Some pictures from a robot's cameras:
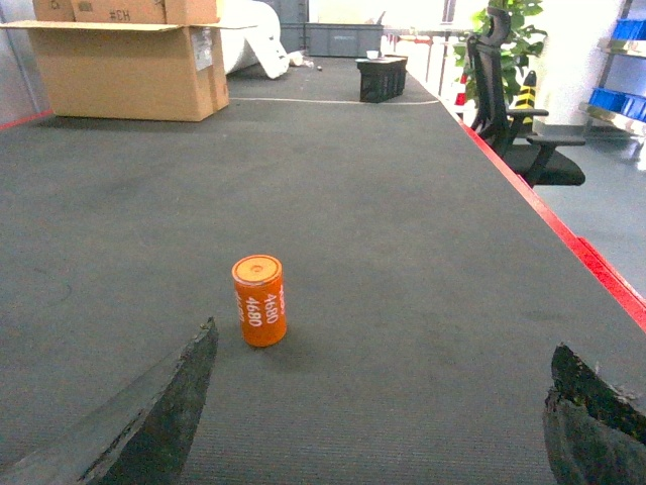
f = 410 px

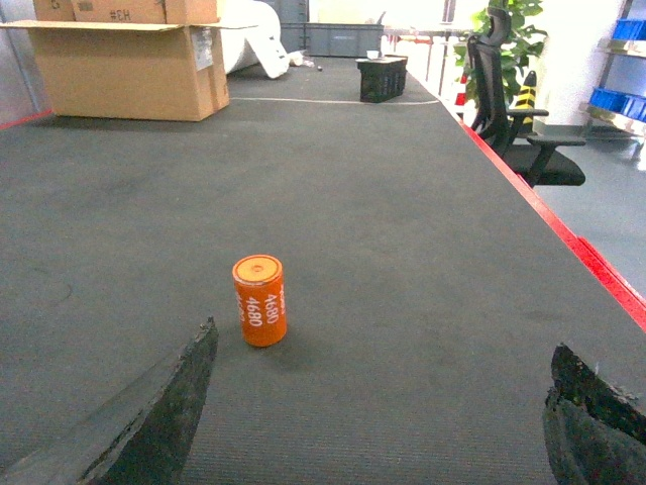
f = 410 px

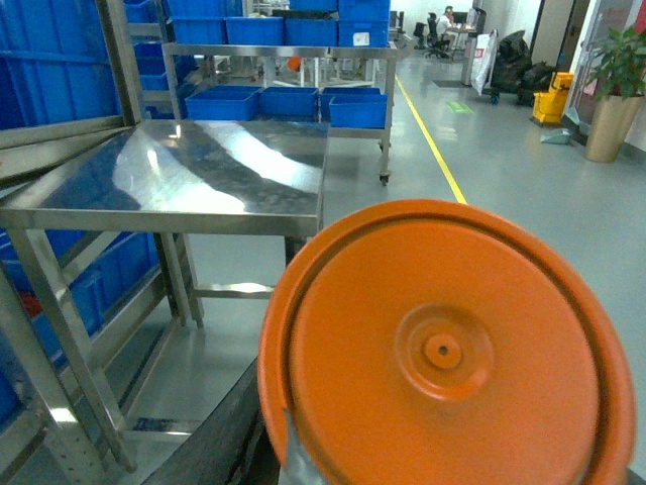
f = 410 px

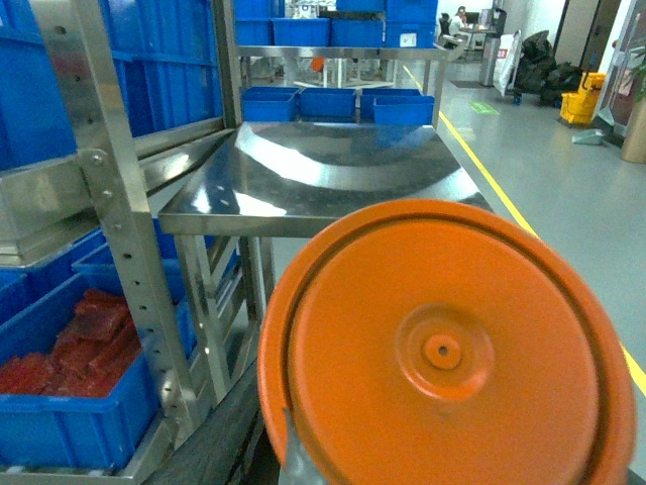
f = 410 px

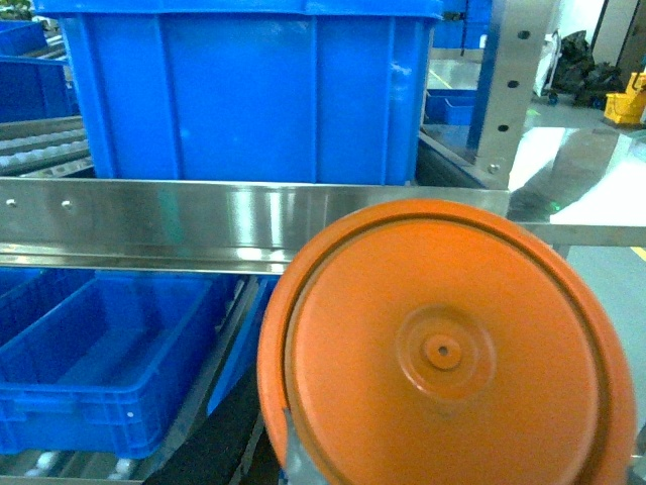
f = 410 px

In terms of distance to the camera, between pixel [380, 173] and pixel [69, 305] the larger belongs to pixel [69, 305].
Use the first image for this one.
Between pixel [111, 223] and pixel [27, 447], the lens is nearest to pixel [27, 447].
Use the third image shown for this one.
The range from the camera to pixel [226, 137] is 41.2 in.
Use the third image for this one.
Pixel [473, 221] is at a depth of 2.7 in.
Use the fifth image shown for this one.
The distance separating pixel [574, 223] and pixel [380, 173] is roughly 17.0 in.
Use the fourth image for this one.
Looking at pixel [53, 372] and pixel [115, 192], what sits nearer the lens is pixel [115, 192].
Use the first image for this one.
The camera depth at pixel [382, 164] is 34.9 in.
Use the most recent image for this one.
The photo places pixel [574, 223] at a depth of 25.5 in.
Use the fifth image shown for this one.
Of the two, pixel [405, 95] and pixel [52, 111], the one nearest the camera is pixel [405, 95].
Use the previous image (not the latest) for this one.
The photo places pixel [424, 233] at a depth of 2.6 in.
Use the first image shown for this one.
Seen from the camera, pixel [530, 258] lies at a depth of 22.2 in.
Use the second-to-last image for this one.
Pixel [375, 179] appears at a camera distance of 31.6 in.
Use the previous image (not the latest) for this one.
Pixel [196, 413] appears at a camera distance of 32.9 in.
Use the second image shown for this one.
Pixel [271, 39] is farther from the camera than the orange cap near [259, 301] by 62.1 in.
